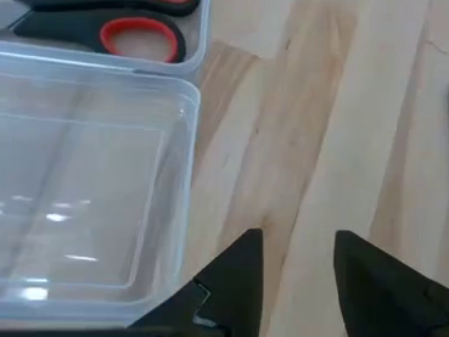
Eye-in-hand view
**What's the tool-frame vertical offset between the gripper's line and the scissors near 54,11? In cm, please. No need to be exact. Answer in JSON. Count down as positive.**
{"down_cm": -7}

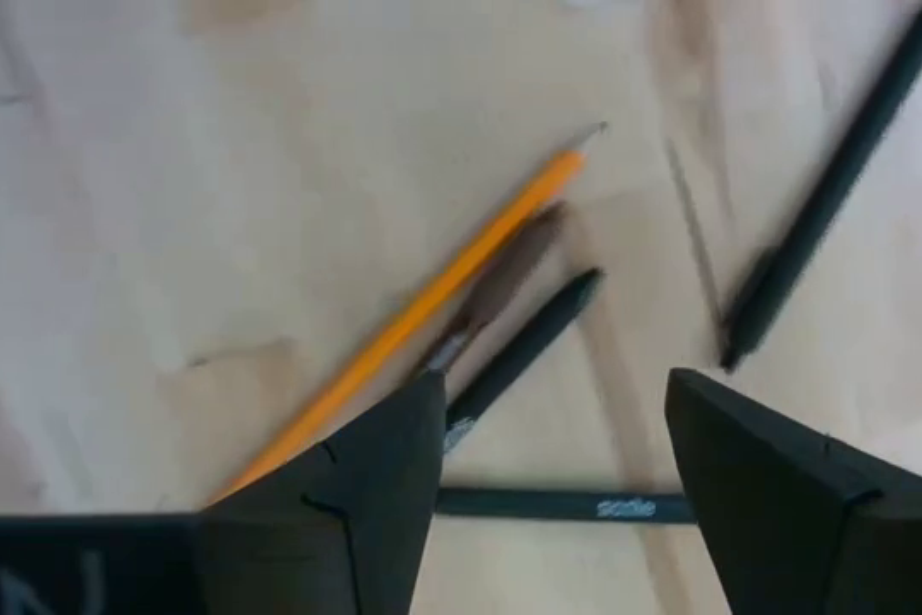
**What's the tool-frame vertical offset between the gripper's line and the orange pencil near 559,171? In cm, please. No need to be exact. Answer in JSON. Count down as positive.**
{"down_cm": -3}

